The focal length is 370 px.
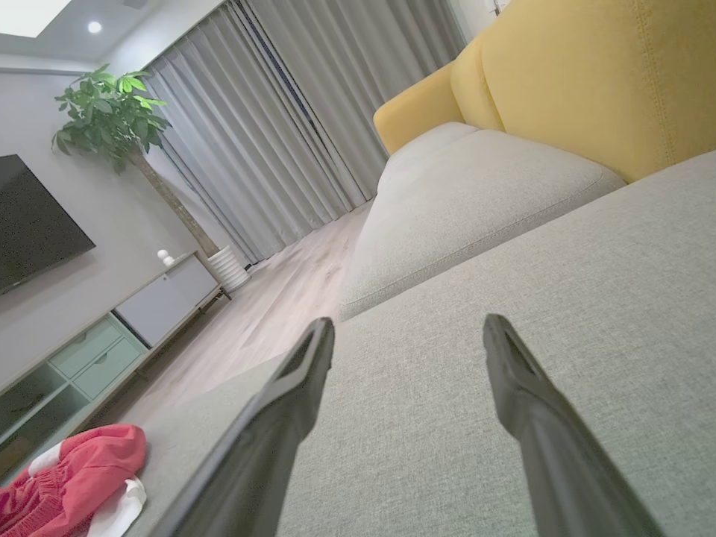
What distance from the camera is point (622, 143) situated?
1.794ft

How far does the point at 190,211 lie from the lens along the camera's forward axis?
151.05 inches

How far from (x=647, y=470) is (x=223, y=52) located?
166.82 inches

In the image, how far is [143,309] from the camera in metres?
2.497

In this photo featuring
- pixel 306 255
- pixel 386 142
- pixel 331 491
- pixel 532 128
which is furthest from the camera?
pixel 306 255

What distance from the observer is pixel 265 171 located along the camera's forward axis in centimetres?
397.2

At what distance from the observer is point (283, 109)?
3710mm

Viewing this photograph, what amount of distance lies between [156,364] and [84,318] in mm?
520

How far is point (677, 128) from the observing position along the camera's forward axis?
458 mm

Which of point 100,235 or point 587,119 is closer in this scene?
point 587,119

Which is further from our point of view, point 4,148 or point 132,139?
point 132,139

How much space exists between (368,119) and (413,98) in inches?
41.70

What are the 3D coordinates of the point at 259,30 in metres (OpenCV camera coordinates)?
(-0.854, -2.100, 3.483)

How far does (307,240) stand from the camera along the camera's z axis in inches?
148.96

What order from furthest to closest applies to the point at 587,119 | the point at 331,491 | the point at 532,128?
1. the point at 532,128
2. the point at 587,119
3. the point at 331,491

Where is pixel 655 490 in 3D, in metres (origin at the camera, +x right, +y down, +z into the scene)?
(0.132, 0.098, 0.138)

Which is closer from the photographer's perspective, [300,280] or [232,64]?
[300,280]

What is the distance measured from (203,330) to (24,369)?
3.604 feet

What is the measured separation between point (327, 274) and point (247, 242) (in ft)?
7.451

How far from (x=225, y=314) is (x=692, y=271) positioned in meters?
2.974

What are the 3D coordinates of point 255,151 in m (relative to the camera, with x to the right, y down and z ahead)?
(-1.010, -1.167, 3.907)

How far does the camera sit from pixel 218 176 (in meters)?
4.062

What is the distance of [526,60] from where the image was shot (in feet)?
2.801
